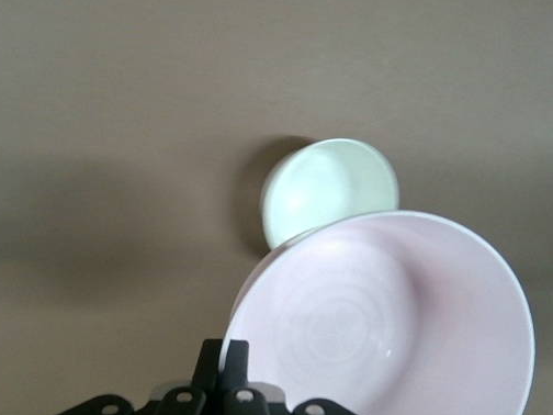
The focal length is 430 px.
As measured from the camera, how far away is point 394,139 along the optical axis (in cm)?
40.5

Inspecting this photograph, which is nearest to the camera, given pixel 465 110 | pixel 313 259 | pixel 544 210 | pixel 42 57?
pixel 313 259

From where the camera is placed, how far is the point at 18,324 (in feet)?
1.090

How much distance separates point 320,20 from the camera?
0.358 metres

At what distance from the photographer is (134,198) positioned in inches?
13.42

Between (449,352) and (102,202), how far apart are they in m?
0.270

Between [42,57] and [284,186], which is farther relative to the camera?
[284,186]

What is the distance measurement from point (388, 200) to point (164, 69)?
22.4 centimetres

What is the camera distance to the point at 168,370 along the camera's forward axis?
38.5 centimetres

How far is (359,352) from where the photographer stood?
191 millimetres

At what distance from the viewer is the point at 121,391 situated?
0.375 m

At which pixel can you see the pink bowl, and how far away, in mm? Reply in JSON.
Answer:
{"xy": [396, 337], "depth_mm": 192}

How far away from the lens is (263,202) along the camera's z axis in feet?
1.193

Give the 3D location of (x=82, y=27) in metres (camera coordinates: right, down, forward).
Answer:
(-0.140, -0.130, 0.302)

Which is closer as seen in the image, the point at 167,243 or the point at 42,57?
the point at 42,57

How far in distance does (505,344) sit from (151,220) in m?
0.270

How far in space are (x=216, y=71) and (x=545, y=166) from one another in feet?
1.213

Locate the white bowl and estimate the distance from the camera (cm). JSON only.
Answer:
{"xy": [330, 188], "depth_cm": 38.2}

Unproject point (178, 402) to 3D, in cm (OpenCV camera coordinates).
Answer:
(-2.7, 5.4, 11.5)
